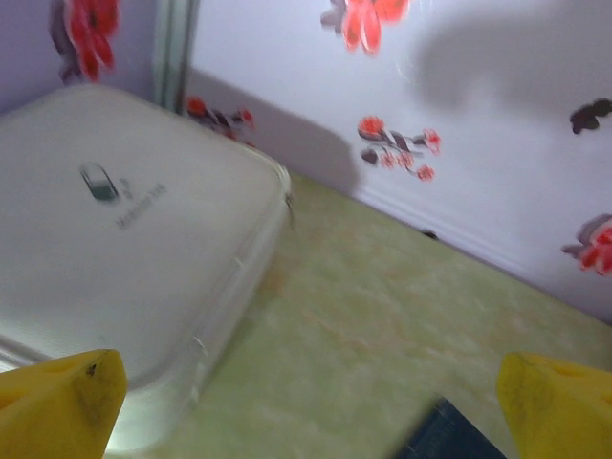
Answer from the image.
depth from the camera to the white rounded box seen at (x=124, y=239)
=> The camera is 24.8 centimetres from the white rounded box seen at (x=124, y=239).
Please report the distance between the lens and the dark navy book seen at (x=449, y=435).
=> Depth: 32.2 centimetres.
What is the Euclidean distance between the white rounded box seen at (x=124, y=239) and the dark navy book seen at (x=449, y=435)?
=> I'd say 30.8 centimetres.
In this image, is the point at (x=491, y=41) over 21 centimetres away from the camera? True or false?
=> true
